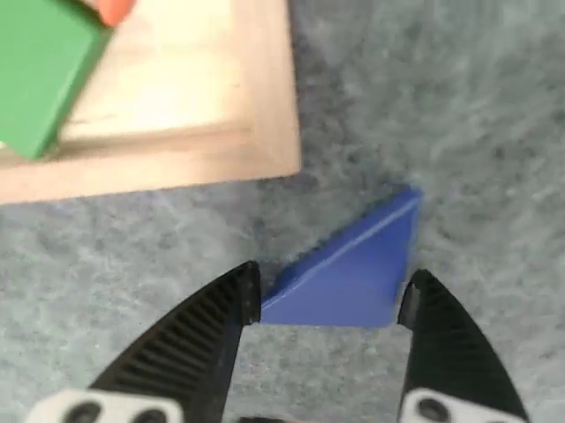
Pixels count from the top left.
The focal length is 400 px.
> Where along the depth axis is the triangle at pixel (353, 265), counting from the camera?
4.7 inches
> Range to pixel (382, 277)?
4.8 inches
> Please report the distance between the lens and pixel (371, 373).
6.1 inches
> For pixel (96, 48) and pixel (208, 262), whose distance to the camera is larger?
pixel (208, 262)
> Depth of pixel (463, 34) from the viewer?
3.5 inches
> Along the optical axis, what's the offset from pixel (552, 95) to pixel (549, 353)?
2.0 inches
